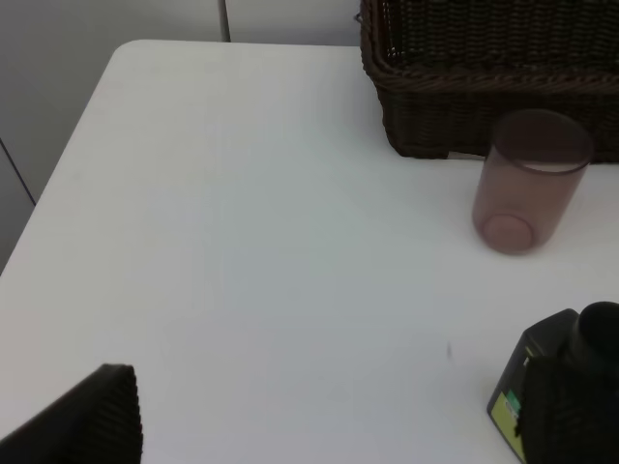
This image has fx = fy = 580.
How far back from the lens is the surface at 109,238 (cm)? ~46.9 cm
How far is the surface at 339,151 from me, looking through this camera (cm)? ~53.7 cm
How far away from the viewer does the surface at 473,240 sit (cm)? ~46.9 cm
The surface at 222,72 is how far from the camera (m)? ~0.613 m
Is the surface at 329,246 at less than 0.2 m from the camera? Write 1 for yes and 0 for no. 0
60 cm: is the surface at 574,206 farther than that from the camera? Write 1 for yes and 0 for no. 0
